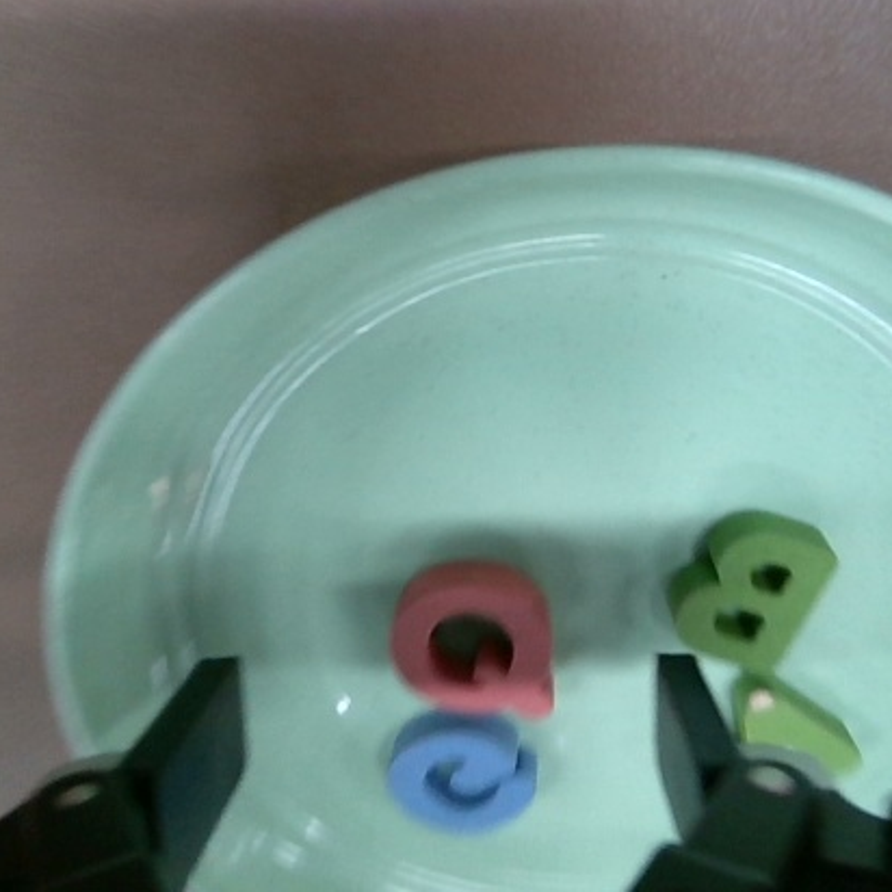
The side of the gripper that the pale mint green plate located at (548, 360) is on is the right.
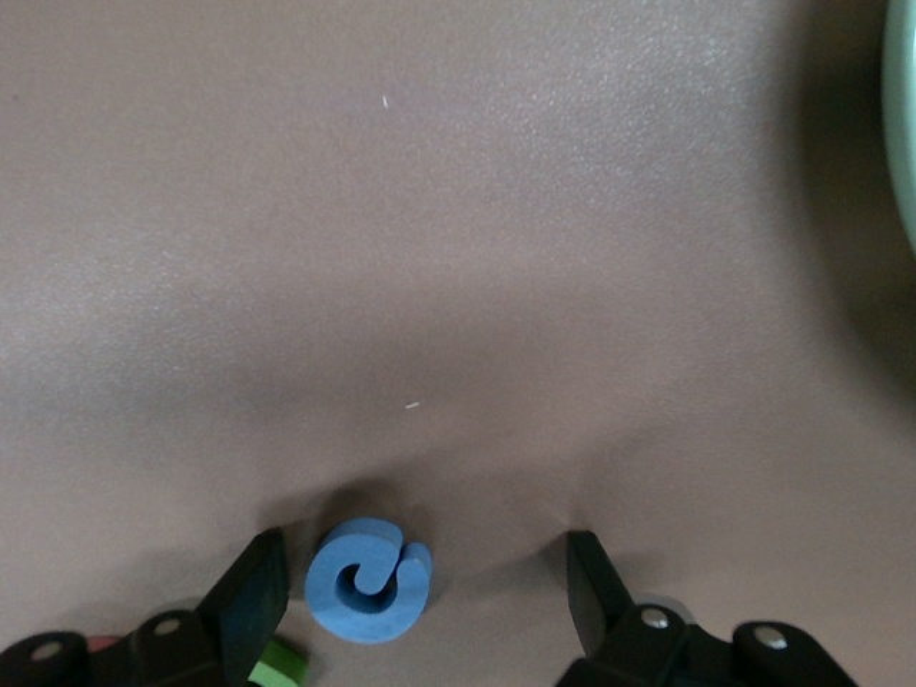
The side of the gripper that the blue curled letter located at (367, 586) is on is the left.
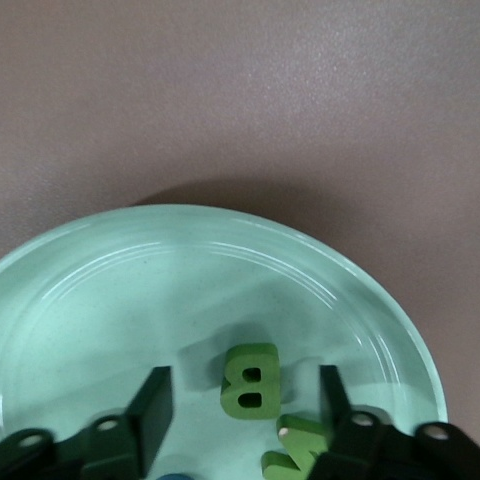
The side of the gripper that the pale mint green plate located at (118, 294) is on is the left.
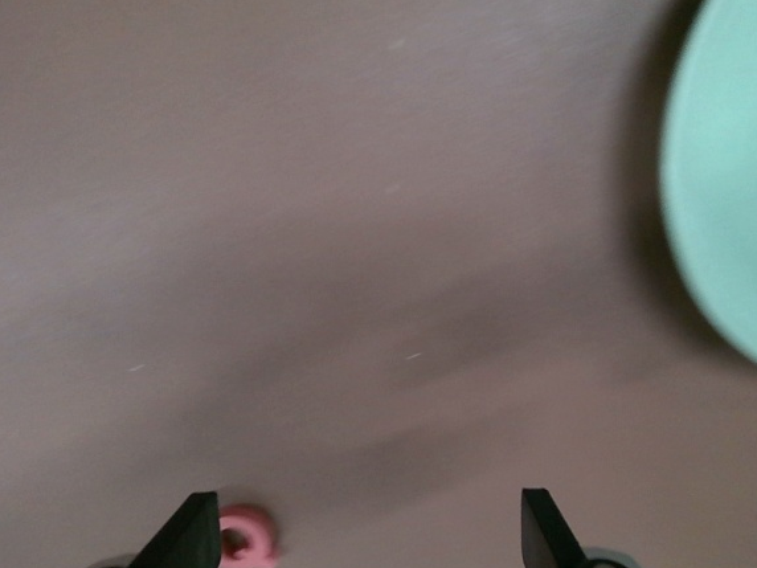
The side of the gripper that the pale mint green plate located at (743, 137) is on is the right.
